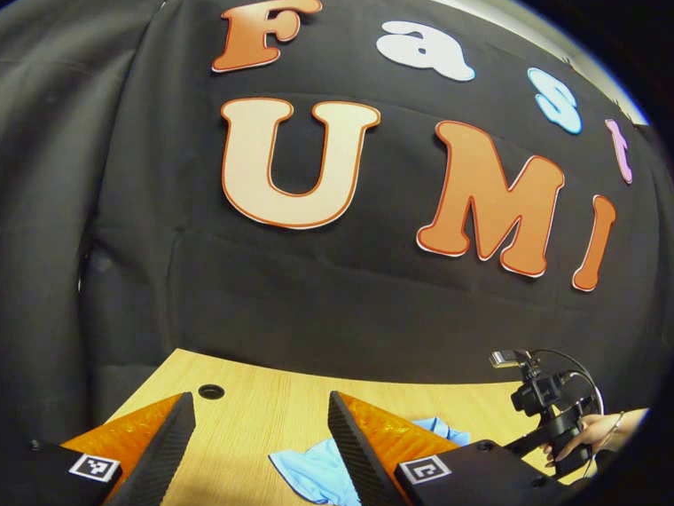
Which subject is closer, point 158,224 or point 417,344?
point 158,224

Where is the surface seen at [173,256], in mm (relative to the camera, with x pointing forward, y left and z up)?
(566, 368, -5)

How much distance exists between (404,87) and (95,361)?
1.008 m

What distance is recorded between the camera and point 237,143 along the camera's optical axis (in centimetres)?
52.7

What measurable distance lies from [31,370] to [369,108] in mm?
887

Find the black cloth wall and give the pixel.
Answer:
[6,260]

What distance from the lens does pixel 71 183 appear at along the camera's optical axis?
1.085 ft

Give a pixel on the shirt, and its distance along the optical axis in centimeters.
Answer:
[317, 473], 32.3 centimeters

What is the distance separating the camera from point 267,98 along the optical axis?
505mm

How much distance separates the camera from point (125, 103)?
40.1cm

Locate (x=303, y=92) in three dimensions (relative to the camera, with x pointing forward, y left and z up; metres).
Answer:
(0.502, 0.044, 0.378)

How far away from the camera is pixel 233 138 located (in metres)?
0.525

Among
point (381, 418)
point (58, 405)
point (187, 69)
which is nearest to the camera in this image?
point (381, 418)

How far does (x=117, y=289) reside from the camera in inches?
18.89

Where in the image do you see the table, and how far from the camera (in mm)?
(246, 411), 456 mm

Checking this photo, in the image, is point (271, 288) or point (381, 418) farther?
point (271, 288)

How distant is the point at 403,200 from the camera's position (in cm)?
54.5

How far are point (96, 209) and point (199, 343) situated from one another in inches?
17.30

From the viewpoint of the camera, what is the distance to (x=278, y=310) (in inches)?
23.33

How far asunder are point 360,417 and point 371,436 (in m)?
0.017
